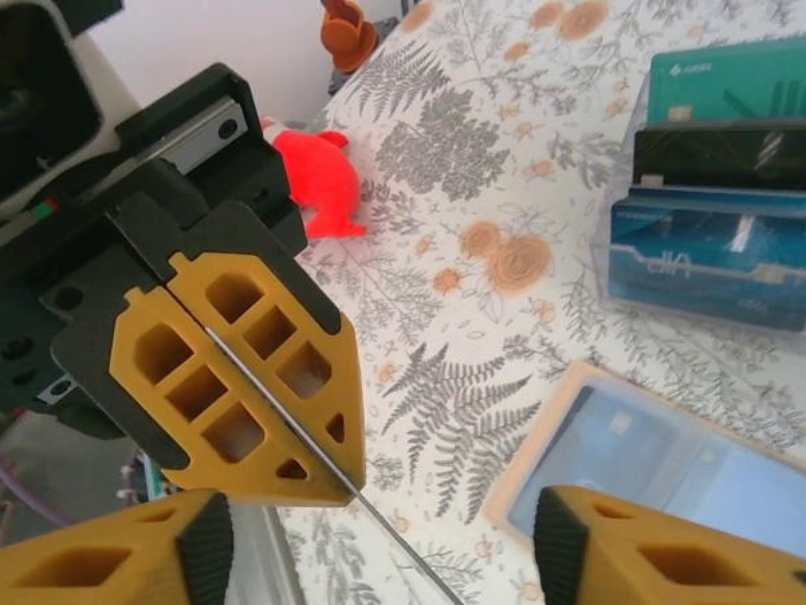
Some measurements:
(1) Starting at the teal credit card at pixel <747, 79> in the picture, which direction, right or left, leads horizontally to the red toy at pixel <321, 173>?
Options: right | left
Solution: left
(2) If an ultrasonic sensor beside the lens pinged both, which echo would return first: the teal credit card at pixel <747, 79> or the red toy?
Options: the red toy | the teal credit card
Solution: the teal credit card
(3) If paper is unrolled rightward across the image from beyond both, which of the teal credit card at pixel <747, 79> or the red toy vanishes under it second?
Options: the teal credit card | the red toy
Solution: the teal credit card
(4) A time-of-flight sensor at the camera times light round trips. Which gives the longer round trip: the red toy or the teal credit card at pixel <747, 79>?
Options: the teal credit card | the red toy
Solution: the red toy
